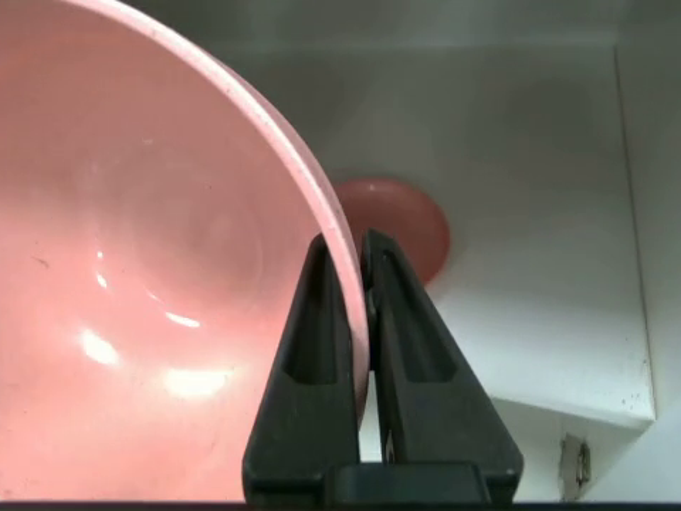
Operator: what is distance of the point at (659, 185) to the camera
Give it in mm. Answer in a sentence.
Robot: The distance from the camera to the point at (659, 185) is 358 mm.
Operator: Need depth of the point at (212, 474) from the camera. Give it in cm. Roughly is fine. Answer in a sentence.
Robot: From where the picture was taken, the point at (212, 474) is about 14 cm away.
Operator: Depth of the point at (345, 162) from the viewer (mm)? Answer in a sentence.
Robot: Looking through the camera, the point at (345, 162) is about 497 mm away.
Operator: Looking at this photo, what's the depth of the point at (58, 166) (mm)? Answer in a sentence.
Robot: From the lens, the point at (58, 166) is about 149 mm away.
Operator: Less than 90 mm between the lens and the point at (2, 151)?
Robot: No
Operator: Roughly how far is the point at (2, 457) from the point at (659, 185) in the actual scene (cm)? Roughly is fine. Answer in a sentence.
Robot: A straight line from the point at (2, 457) to the point at (659, 185) would be 43 cm long.
